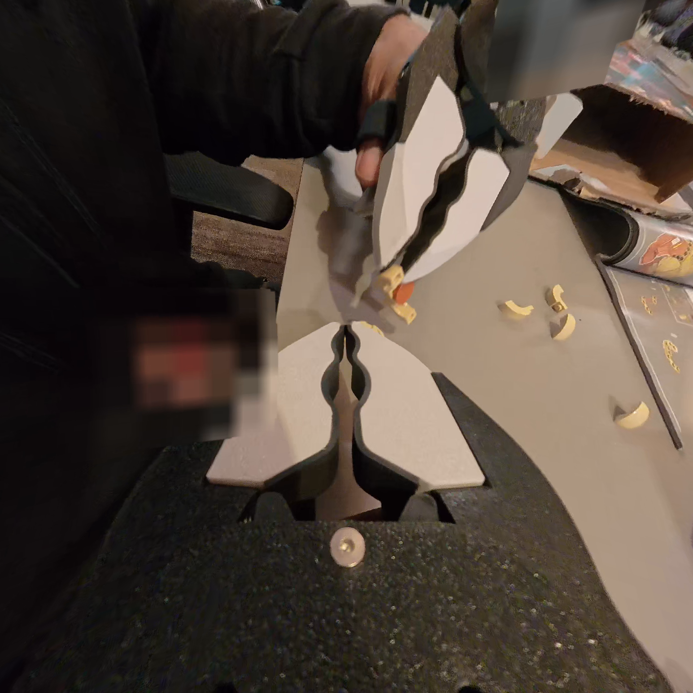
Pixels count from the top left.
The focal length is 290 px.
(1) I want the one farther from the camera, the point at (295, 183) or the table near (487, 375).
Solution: point at (295, 183)
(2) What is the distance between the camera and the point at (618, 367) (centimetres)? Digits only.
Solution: 24
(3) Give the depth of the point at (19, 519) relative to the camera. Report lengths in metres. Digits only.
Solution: 0.12
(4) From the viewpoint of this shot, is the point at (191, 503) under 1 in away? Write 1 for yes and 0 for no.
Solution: 0
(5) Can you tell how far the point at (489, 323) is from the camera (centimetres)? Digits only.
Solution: 23
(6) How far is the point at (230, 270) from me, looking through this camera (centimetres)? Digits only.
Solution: 33
